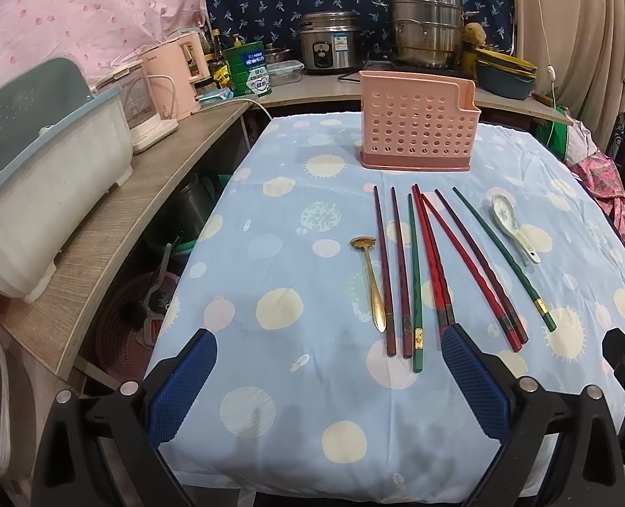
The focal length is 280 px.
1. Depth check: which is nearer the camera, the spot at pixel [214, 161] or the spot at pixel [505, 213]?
spot at pixel [505, 213]
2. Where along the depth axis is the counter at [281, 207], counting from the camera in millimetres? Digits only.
360
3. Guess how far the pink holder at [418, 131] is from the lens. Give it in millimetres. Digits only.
348
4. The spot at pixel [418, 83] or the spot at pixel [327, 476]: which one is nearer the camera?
spot at pixel [327, 476]
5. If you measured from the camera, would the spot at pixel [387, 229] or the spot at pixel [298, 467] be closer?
spot at pixel [298, 467]
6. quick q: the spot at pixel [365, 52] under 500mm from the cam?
No.
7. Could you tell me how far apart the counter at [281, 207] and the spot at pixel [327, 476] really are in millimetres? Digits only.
309
